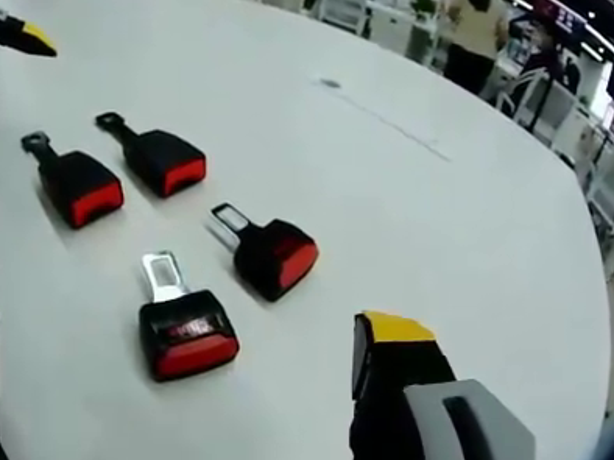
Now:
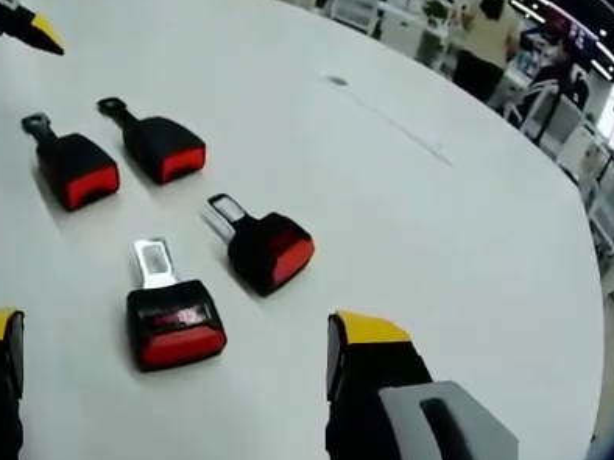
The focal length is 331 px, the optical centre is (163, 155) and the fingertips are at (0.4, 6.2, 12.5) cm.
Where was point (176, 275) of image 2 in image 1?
[185, 286]
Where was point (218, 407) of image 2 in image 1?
[233, 414]
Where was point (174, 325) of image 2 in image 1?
[188, 335]
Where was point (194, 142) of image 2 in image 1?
[194, 154]
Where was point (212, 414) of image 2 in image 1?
[229, 419]
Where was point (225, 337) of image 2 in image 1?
[237, 344]
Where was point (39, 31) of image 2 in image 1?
[30, 36]
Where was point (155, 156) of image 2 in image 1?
[156, 170]
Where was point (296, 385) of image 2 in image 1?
[309, 389]
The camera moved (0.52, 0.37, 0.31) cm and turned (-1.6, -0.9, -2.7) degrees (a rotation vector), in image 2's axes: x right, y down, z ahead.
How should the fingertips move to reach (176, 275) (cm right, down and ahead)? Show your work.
Same point in image 1: (185, 286)
Lens distortion: small
Corrected for the turn = (185, 286) rotated by (1.6, 0.9, 2.7) degrees = (184, 277)
Parallax in x = 184 - 176 = 8 px, too small to triangulate
Depth ≈ 21.4 cm
Right of the camera ≈ 0.9 cm
Down from the camera ≈ 8.1 cm
Offset = (right, down, depth) - fingertips = (0.9, 8.1, 21.4) - (0.4, 6.2, 12.5) = (0.5, 1.9, 8.9) cm
Between the fingers? no
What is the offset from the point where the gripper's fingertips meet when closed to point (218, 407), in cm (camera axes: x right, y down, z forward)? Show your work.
Same point in image 1: (233, 414)
Lens distortion: too large to triangulate
Depth ≈ 14.5 cm
Right of the camera ≈ 3.1 cm
Down from the camera ≈ 14.2 cm
Offset = (right, down, depth) - fingertips = (3.1, 14.2, 14.5) - (0.4, 6.2, 12.5) = (2.7, 8.0, 2.0) cm
Between the fingers? no
